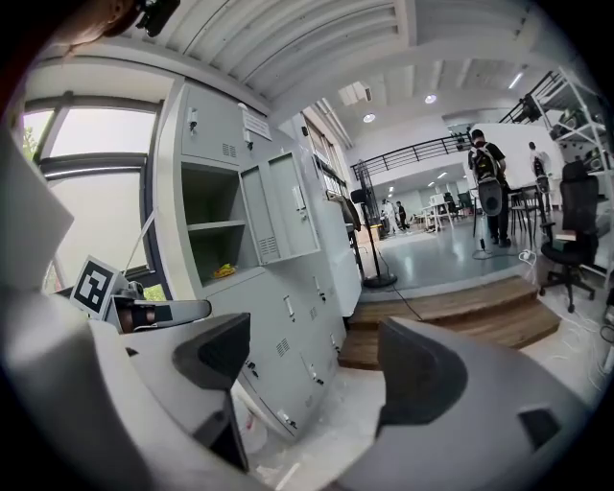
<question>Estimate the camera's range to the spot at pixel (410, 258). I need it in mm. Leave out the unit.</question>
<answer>1965</answer>
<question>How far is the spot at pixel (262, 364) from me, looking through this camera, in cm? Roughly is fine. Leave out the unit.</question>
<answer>45</answer>
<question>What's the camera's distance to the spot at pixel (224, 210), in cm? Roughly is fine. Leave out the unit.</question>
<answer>68</answer>
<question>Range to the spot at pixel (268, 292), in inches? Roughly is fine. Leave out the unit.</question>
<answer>22</answer>
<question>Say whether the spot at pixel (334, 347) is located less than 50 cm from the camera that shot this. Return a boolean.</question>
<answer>false</answer>
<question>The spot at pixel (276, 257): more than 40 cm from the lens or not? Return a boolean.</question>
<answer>true</answer>
